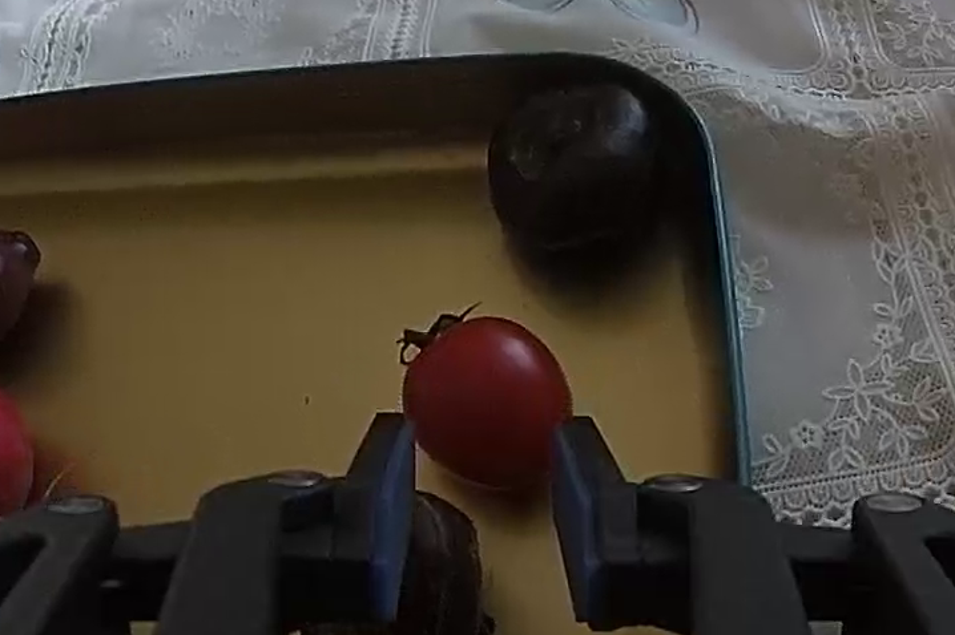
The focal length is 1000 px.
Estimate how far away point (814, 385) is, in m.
0.211
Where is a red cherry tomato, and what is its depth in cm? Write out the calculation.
Position in the image: (487, 401)
Opposite edges: (452, 473), (506, 318)
Size in the image = sqrt((506 - 452)^2 + (473 - 318)^2) = 164 px
Actual size ≈ 3.4 cm
Depth = focal length * actual size / size in the image = 1000 * 3.4 / 164 = 20.7 cm
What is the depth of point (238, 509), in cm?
8.8
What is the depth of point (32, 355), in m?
0.249
